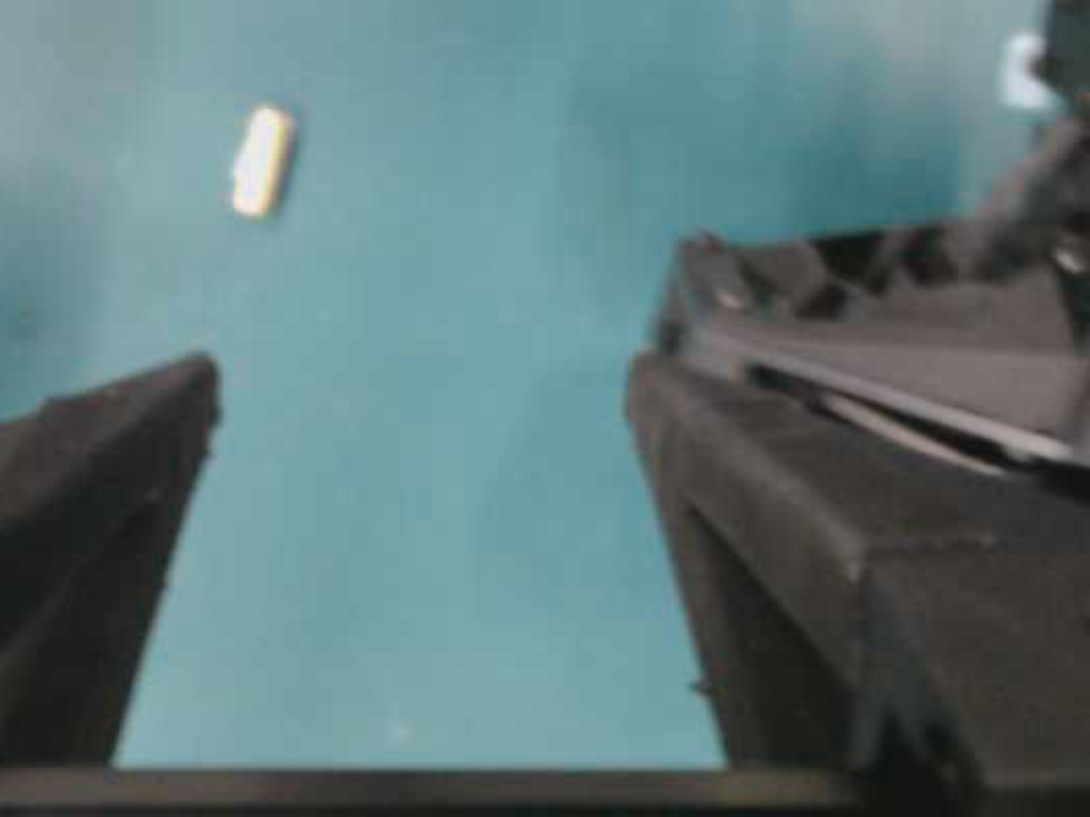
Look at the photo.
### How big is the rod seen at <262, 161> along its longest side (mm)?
Approximately 29 mm.

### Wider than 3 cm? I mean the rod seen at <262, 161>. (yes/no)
no

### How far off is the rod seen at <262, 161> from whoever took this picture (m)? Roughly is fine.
Looks like 0.32 m.

